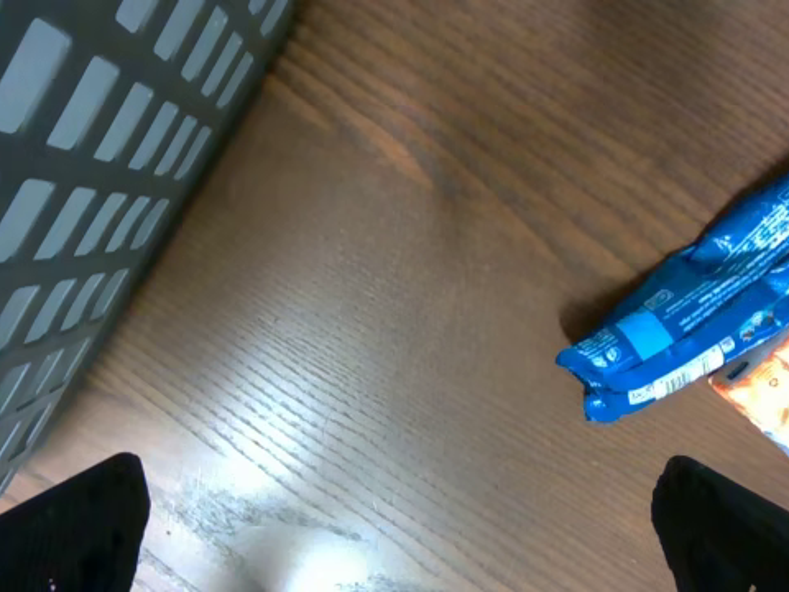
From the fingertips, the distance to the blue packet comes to 23.7 cm.
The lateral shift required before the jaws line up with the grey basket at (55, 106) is 8.5 cm left.
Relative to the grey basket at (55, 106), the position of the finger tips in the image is lower.
